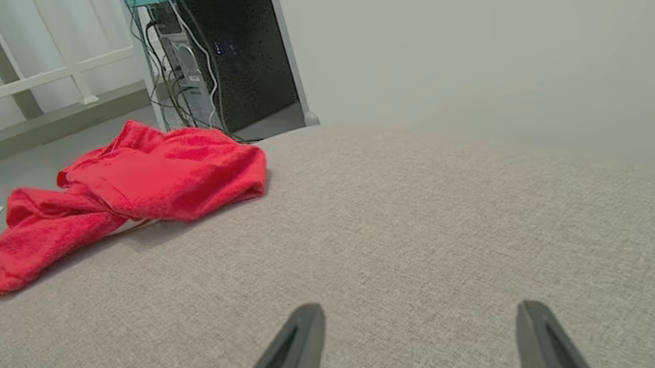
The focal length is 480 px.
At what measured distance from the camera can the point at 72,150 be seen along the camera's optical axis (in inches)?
82.00

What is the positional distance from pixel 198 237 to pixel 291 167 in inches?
4.77

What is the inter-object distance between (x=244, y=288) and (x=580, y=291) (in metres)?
0.185

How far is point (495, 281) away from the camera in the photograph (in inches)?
8.97

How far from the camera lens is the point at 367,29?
0.868m

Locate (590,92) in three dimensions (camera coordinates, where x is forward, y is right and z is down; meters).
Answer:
(0.606, 0.343, -0.124)

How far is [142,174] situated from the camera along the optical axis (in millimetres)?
385

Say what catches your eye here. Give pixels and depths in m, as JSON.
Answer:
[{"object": "garment", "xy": [129, 191], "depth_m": 0.364}]

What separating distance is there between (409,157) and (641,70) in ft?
1.151

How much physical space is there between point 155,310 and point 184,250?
0.065 meters

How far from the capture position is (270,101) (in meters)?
1.879

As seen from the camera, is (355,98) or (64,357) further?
(355,98)

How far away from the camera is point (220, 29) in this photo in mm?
1705

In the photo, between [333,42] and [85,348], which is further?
[333,42]

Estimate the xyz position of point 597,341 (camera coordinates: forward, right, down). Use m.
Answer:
(0.175, 0.111, 0.064)

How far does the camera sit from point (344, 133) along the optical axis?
0.542 m

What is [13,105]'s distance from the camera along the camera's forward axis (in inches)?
87.30

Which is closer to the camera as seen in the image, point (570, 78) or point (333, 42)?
point (570, 78)
